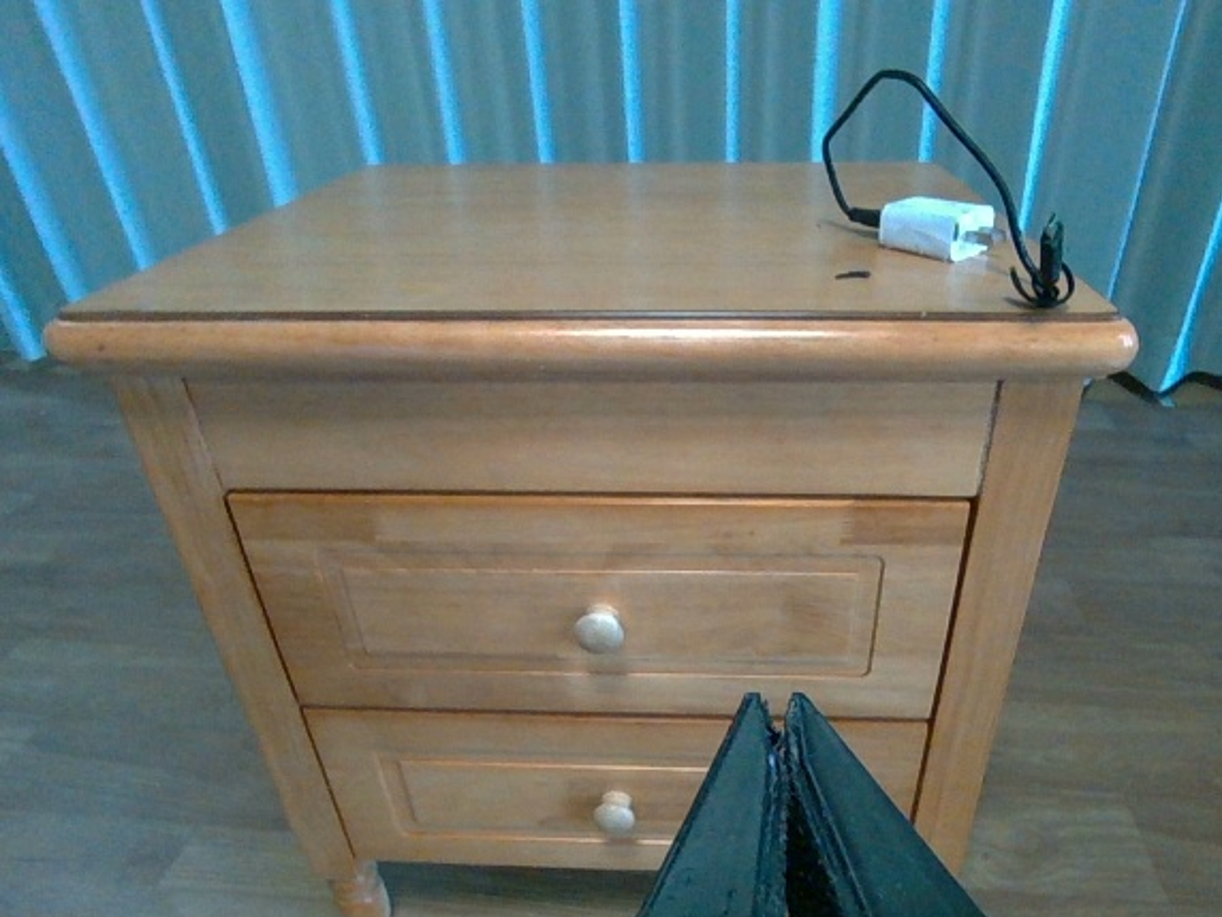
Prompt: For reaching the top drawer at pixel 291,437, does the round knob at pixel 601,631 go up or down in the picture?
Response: Up.

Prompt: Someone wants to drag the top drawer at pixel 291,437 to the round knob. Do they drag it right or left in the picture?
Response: Right.

